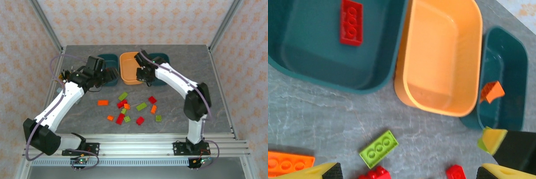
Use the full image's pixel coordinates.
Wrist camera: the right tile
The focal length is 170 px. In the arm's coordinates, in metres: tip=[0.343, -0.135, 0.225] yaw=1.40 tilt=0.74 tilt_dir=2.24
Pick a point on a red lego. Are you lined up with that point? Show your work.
Red lego: pixel (351, 28)
Going straight down, the gripper lands at: (341, 137)
Offset right in the image ≈ 0.007 m
Offset up in the image ≈ 0.171 m
Image right, in the arm's axes = (cos(yaw), sin(yaw)) = (cos(1.40), sin(1.40)) = (0.170, 0.985)
Image up, in the arm's axes = (-sin(yaw), cos(yaw)) = (-0.985, 0.170)
Move = offset right * image right + offset up * image up = 0.007 * (0.170, 0.985) + 0.171 * (-0.985, 0.170) = (-0.167, 0.036) m
Goal = tip + move = (0.343, -0.135) + (-0.167, 0.036) = (0.176, -0.099) m
Distance to move = sqrt((-0.167)^2 + 0.036^2) = 0.171 m
Lined up (within 0.02 m)? 0.171 >= 0.02, so no
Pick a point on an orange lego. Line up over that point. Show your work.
Orange lego: pixel (492, 91)
Going straight down, the gripper lands at: (341, 137)
Offset right in the image ≈ 0.331 m
Offset up in the image ≈ 0.093 m
Image right, in the arm's axes = (cos(yaw), sin(yaw)) = (cos(1.40), sin(1.40)) = (0.170, 0.985)
Image up, in the arm's axes = (-sin(yaw), cos(yaw)) = (-0.985, 0.170)
Move = offset right * image right + offset up * image up = 0.331 * (0.170, 0.985) + 0.093 * (-0.985, 0.170) = (-0.035, 0.342) m
Goal = tip + move = (0.343, -0.135) + (-0.035, 0.342) = (0.308, 0.207) m
Distance to move = sqrt((-0.035)^2 + 0.342^2) = 0.344 m
Already lined up (within 0.02 m)? 0.344 >= 0.02, so no
